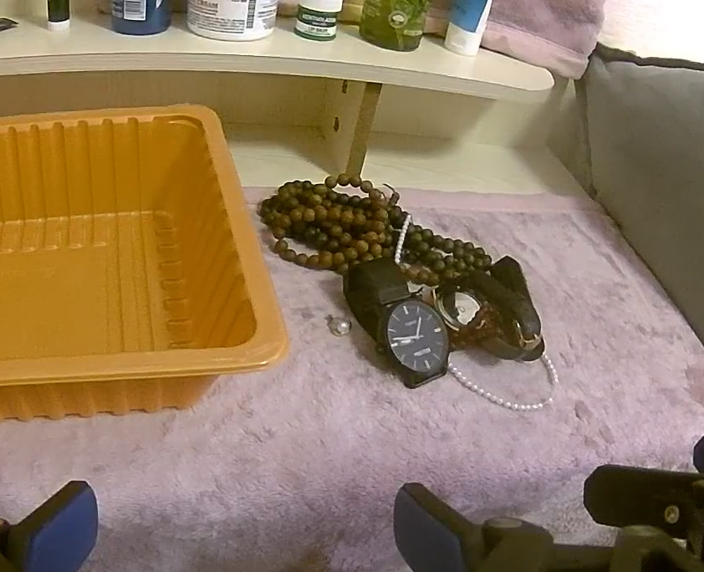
more distant: point (x=682, y=12) or point (x=296, y=247) = point (x=682, y=12)
point (x=227, y=316) depth (centimeters) = 28
camera depth of point (x=693, y=392) (centimeters) = 39
point (x=520, y=483) depth (centimeters) = 30
distance from camera to point (x=130, y=237) (centimeters) = 37
range point (x=482, y=368) to point (x=130, y=237) (centimeters) = 23
